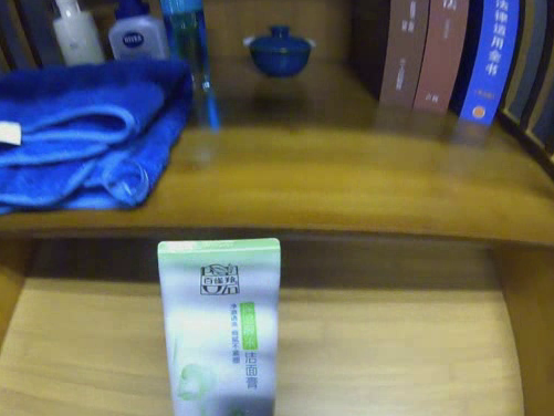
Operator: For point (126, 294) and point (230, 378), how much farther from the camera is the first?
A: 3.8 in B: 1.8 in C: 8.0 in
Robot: C
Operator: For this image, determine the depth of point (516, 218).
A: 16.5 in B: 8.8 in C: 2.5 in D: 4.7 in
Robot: B
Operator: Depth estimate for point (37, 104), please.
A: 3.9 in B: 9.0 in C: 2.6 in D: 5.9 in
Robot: B
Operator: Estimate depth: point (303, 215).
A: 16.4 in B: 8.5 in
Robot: B
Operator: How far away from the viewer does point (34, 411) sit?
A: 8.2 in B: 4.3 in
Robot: A
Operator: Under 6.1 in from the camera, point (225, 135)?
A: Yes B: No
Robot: B
